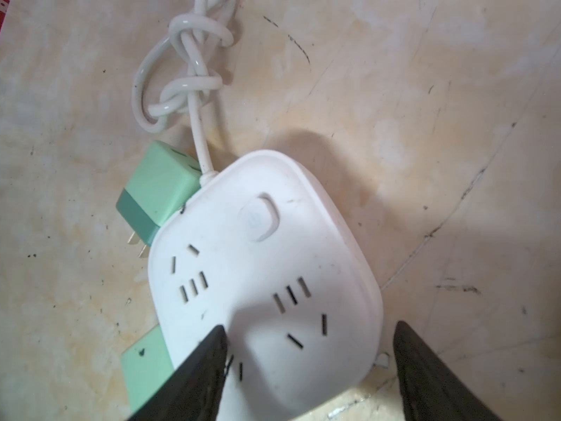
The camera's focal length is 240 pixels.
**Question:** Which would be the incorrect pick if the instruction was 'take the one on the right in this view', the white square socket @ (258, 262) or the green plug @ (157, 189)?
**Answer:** The green plug

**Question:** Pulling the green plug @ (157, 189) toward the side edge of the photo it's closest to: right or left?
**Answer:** Left

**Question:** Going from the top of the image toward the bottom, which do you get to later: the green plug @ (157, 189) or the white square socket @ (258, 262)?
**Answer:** The white square socket

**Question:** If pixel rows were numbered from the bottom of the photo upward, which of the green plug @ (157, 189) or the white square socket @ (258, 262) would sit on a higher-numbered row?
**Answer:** The green plug

